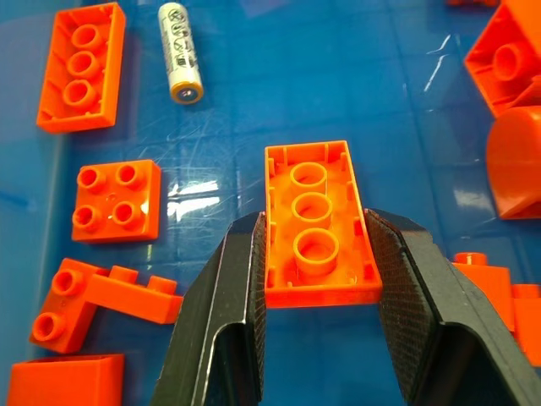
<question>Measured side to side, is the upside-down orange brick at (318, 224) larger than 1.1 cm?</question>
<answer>Yes.</answer>
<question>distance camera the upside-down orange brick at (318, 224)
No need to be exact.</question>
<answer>10 cm.</answer>
